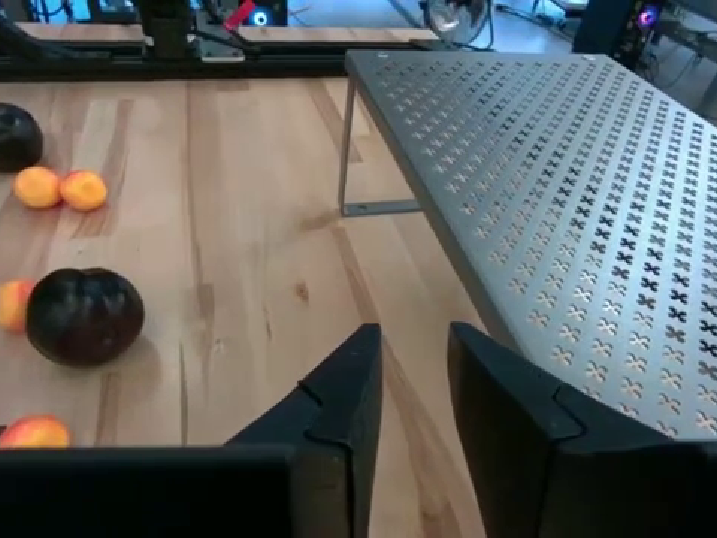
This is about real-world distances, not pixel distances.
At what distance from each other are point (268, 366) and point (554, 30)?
4.134 meters

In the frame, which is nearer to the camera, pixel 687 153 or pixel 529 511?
pixel 529 511

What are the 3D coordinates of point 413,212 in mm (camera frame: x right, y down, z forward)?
(51, -51, 442)

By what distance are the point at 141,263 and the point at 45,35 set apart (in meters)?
0.460

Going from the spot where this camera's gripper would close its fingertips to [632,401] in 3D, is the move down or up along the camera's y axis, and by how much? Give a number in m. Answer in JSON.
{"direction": "down", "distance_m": 0.023}

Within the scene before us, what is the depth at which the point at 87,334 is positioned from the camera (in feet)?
0.881

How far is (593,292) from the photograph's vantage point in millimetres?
183

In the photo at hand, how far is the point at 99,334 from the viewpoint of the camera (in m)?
0.272

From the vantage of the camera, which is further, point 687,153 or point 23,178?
point 23,178

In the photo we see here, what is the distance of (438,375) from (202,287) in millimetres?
178

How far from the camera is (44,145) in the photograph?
0.469 m

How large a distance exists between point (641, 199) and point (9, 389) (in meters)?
0.360

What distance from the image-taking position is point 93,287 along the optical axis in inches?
10.72

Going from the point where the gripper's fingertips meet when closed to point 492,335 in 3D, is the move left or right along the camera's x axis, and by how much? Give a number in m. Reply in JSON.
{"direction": "right", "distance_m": 0.034}

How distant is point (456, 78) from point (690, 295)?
0.683 feet

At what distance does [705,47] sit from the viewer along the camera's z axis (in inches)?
106.50

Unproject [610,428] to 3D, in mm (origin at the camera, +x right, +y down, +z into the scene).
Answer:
(32, 20, 60)

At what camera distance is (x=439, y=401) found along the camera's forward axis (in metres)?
0.300

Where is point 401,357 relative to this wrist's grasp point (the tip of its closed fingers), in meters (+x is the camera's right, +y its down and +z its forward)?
(0.014, 0.041, 0.214)

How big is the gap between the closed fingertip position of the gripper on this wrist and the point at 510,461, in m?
0.040

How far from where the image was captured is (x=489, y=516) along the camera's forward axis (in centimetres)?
8.1

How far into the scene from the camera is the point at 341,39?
71.8 cm

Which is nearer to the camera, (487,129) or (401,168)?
(401,168)

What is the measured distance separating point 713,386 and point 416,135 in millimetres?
178

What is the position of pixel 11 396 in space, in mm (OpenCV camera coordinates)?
(-197, 73, 279)

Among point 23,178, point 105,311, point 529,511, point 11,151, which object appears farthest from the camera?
point 11,151

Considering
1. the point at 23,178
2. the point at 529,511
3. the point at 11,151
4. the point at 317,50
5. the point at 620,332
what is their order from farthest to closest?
the point at 317,50
the point at 11,151
the point at 23,178
the point at 620,332
the point at 529,511
